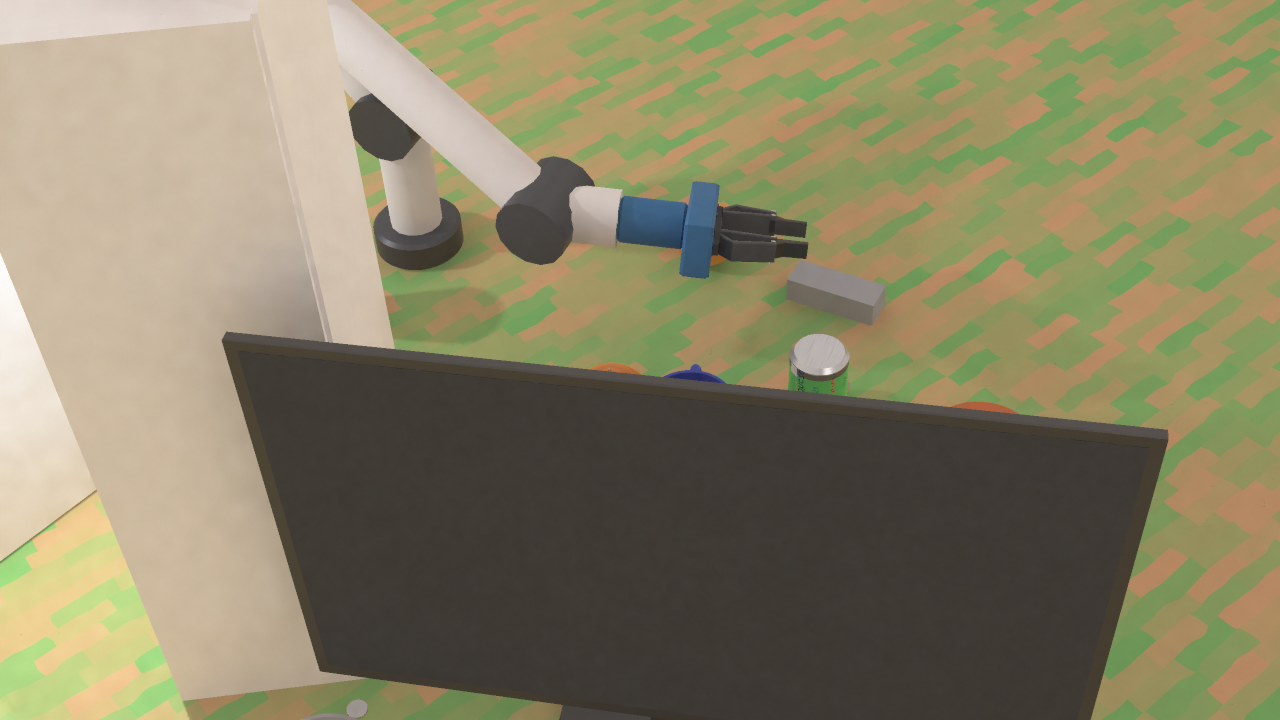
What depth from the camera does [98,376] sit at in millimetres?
1086

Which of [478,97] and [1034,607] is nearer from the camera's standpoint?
[1034,607]

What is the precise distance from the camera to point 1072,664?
42.36 inches

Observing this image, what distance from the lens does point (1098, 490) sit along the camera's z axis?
0.957 m

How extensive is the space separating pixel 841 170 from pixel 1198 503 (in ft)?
1.904

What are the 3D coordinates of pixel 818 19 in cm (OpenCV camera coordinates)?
(22.9, -43.7, 206.3)

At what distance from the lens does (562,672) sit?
119.3 cm

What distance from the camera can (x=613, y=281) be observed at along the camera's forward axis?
1709mm

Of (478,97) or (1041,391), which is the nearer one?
(1041,391)

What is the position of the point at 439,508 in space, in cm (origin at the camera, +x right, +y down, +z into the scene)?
(-13.5, 10.0, 108.5)

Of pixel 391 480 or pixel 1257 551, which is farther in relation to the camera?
pixel 1257 551

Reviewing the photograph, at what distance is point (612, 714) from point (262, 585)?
299mm

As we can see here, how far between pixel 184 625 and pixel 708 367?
1.904ft

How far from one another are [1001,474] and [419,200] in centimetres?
88.8

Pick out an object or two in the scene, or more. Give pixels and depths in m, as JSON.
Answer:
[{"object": "block", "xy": [836, 292], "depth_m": 1.642}]

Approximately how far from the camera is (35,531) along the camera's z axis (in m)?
1.476

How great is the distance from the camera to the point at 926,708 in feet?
3.742

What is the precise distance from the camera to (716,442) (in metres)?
0.990
